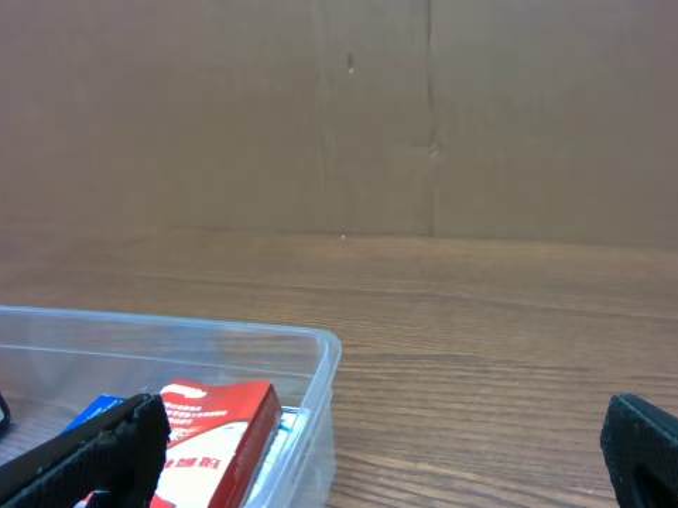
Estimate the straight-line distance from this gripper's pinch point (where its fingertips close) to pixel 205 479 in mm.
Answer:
163

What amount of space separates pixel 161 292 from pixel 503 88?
47.8 cm

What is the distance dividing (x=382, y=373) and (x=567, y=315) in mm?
199

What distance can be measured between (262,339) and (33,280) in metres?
0.485

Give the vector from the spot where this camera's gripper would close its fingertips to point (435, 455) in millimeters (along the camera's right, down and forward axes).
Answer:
(59, 104, 215)

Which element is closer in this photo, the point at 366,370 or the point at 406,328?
the point at 366,370

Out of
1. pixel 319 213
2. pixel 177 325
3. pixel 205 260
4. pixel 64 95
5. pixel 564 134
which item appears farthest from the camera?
pixel 64 95

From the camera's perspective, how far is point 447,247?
605 millimetres

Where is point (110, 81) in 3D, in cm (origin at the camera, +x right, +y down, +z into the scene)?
(-33.2, -25.4, 69.7)

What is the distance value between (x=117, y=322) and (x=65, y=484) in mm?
287

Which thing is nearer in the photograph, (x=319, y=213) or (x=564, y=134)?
(x=564, y=134)

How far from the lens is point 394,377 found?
0.386 m

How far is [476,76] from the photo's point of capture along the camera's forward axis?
1.750ft

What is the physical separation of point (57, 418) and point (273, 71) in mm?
458

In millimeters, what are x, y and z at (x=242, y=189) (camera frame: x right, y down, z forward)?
(-145, -98, 711)

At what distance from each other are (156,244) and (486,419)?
0.560 metres

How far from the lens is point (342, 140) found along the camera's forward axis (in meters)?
0.624

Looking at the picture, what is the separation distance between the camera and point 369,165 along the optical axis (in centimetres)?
62.8

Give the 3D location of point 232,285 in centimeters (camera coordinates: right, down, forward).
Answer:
(-12.8, 3.9, 56.9)

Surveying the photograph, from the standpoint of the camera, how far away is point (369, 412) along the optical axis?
353 millimetres

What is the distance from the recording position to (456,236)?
2.077 ft

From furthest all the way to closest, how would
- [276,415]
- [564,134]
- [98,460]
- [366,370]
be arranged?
[564,134]
[366,370]
[276,415]
[98,460]

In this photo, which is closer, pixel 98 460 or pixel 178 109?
pixel 98 460

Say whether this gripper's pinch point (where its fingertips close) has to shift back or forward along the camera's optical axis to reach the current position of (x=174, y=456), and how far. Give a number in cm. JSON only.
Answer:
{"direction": "forward", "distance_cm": 14.6}

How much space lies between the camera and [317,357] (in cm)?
29.9

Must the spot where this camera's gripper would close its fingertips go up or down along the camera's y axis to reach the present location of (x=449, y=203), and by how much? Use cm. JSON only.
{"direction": "up", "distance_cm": 10.3}

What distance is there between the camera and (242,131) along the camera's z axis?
667 mm
